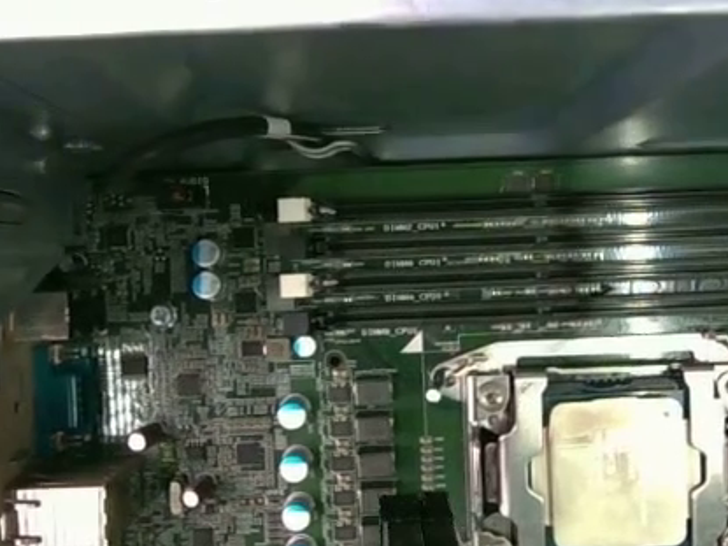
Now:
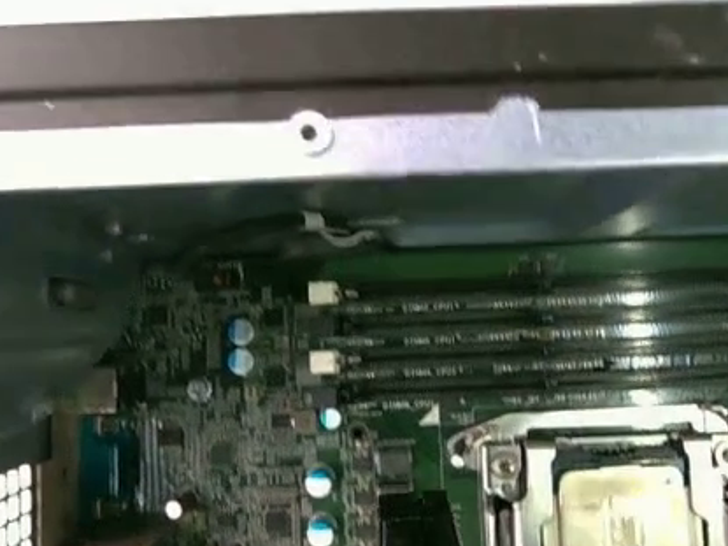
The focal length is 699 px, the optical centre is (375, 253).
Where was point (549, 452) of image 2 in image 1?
[540, 382]
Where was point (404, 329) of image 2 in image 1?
[385, 250]
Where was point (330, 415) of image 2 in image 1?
[305, 342]
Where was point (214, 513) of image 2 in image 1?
[182, 445]
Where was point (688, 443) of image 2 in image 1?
[689, 373]
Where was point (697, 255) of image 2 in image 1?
[708, 171]
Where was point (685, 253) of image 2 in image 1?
[694, 169]
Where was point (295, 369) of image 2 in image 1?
[266, 293]
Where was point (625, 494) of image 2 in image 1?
[620, 426]
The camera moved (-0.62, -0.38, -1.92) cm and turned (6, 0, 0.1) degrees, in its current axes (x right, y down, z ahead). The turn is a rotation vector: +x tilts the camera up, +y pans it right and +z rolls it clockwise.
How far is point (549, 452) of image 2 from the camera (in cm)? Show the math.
Match in image 1: (540, 382)
Lens distortion: small
With the camera's turn undone = (540, 382) rotated by (-6, 0, -0.1) degrees = (544, 459)
Disparity in y = 459 - 452 = 7 px, too small to triangulate
Estimated depth ≈ 21.2 cm
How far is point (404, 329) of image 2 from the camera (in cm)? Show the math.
Match in image 1: (385, 250)
Lens distortion: small
With the camera's turn undone = (385, 250) rotated by (-6, 0, -0.1) degrees = (385, 323)
Disparity in x = 385 - 404 = -19 px
Pixels from centre = 385 - 375 = 10 px
Depth = (focal length · move right - pixels from centre · move ahead) / disparity = (699 · (-0.62) - 10 · (-1.92)) / (-19) = (-433.38 - (-19.2)) / (-19) = -414.18 / (-19) = 21.8 cm
